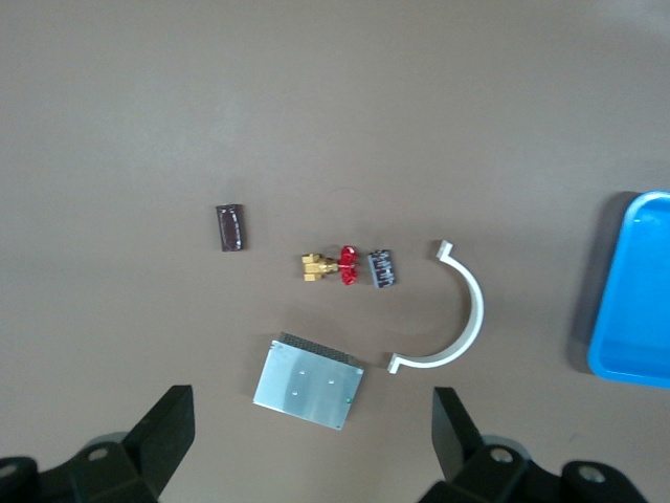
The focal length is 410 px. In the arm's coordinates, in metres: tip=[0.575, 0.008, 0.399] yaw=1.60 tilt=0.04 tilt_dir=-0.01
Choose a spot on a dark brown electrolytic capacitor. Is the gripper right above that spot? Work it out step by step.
Dark brown electrolytic capacitor: at (228, 214)
Where the gripper would land: (331, 265)
Offset right in the image ≈ -0.135 m
Offset up in the image ≈ 0.070 m
Image right, in the arm's axes = (cos(yaw), sin(yaw)) = (cos(1.60), sin(1.60)) = (-0.029, 1.000)
Image up, in the arm's axes = (-sin(yaw), cos(yaw)) = (-1.000, -0.029)
Move = offset right · image right + offset up · image up = -0.135 · (-0.029, 1.000) + 0.070 · (-1.000, -0.029) = (-0.066, -0.137) m
Goal = tip + move = (0.575, 0.008) + (-0.066, -0.137) = (0.509, -0.129) m
Length of the move = √((-0.066)² + (-0.137)²) = 0.152 m
Lined up (within 0.02 m)? 0.152 ≥ 0.02, so no
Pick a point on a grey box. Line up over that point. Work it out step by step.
Grey box: at (310, 381)
Where the gripper would land: (331, 265)
Offset right in the image ≈ -0.032 m
Offset up in the image ≈ -0.159 m
Image right, in the arm's axes = (cos(yaw), sin(yaw)) = (cos(1.60), sin(1.60)) = (-0.029, 1.000)
Image up, in the arm's axes = (-sin(yaw), cos(yaw)) = (-1.000, -0.029)
Move = offset right · image right + offset up · image up = -0.032 · (-0.029, 1.000) + (-0.159) · (-1.000, -0.029) = (0.160, -0.027) m
Goal = tip + move = (0.575, 0.008) + (0.160, -0.027) = (0.735, -0.019) m
Length of the move = √(0.160² + (-0.027)²) = 0.162 m
Lined up before the move (within 0.02 m)? 0.162 ≥ 0.02, so no
